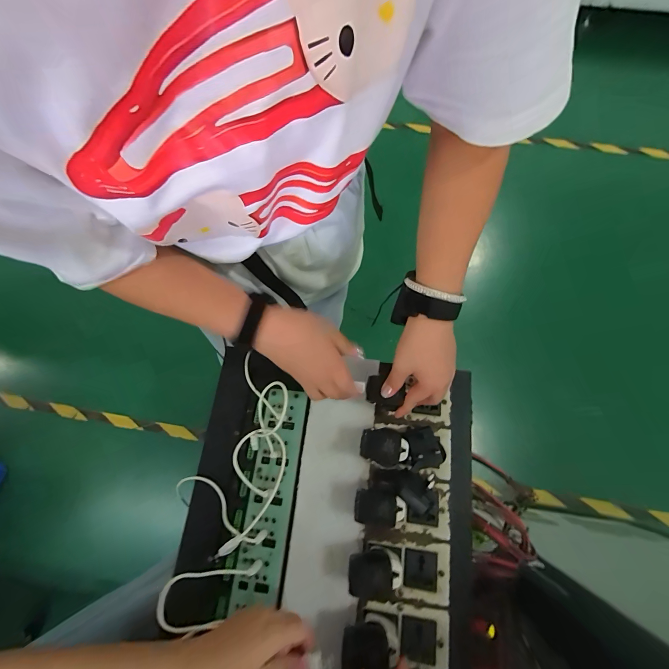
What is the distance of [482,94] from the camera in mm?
222

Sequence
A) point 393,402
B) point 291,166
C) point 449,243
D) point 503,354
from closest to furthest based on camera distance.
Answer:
point 291,166, point 449,243, point 393,402, point 503,354

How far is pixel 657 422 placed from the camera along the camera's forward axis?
2.729 feet

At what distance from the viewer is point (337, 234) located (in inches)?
16.68

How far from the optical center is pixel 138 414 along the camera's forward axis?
3.984 feet

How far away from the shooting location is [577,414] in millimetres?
1020

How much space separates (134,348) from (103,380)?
0.567ft

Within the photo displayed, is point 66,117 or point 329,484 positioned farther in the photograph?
point 329,484

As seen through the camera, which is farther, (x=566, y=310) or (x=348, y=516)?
(x=566, y=310)

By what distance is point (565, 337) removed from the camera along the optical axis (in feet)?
3.285

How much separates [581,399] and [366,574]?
1017 mm

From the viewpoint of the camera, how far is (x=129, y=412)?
122.4 cm

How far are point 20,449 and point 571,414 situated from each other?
2.159 metres

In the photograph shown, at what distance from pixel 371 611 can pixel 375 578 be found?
8.1cm

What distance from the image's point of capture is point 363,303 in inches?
33.40

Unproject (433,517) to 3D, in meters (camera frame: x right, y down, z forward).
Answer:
(0.129, 0.238, 0.398)

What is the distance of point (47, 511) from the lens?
1243 millimetres

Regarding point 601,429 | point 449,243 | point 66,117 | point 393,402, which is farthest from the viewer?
point 601,429

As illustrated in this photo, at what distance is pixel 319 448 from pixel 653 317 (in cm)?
92.7

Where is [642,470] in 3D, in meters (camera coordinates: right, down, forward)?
(0.887, 0.392, 0.883)

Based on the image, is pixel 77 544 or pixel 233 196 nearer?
pixel 233 196

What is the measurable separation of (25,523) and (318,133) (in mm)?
1757

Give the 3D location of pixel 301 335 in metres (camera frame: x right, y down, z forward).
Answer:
(-0.035, 0.001, 0.324)
